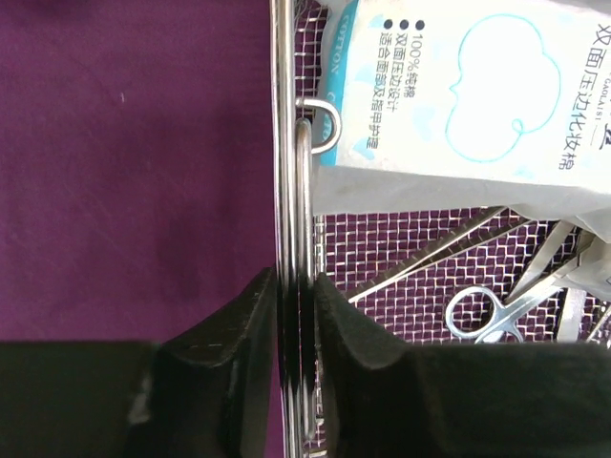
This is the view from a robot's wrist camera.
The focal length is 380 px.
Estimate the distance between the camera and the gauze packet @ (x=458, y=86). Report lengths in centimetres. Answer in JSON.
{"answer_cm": 12.8}
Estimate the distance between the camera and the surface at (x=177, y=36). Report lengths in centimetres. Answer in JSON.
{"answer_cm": 16.2}
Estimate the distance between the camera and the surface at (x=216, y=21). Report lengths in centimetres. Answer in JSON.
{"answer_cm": 16.1}
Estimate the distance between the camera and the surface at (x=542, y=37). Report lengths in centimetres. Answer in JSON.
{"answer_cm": 12.2}
